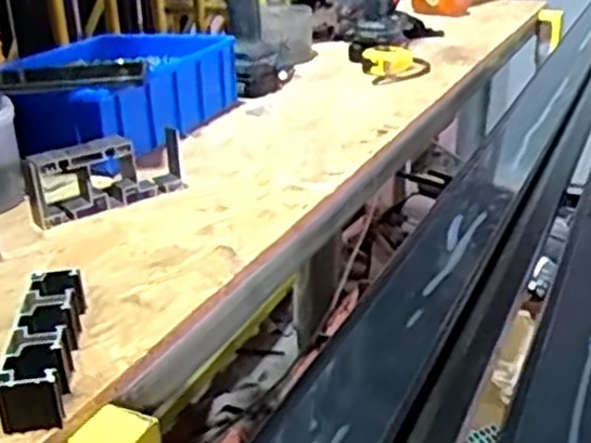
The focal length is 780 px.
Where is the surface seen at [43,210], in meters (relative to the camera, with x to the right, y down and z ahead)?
(-0.220, -0.010, 0.676)

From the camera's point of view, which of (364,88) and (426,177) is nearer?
(364,88)

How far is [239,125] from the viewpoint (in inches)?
37.25

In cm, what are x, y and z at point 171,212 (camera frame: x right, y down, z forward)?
(-11.1, -0.8, 69.6)

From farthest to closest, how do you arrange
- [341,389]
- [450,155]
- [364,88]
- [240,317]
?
[450,155] > [364,88] > [240,317] > [341,389]

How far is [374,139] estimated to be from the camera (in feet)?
2.839

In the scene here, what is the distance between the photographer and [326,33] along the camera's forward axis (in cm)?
136.9

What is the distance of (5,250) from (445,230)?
13.96 inches

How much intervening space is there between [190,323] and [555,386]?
234 millimetres

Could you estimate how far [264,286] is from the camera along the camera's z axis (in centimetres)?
61.5

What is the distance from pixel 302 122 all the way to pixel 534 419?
593mm

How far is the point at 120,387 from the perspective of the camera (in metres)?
0.459

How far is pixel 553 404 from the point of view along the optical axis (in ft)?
1.354

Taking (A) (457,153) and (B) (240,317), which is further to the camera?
(A) (457,153)

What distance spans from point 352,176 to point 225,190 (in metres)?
0.126

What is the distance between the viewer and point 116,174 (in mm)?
775

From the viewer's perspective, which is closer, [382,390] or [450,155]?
[382,390]

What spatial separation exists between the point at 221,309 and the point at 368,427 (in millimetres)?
190

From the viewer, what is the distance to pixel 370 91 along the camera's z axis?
3.492 feet

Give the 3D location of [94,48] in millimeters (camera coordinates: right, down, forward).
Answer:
(-263, -227, 1024)

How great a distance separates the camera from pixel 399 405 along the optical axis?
41.5 cm

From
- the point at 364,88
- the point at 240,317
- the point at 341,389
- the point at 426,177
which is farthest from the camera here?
the point at 426,177
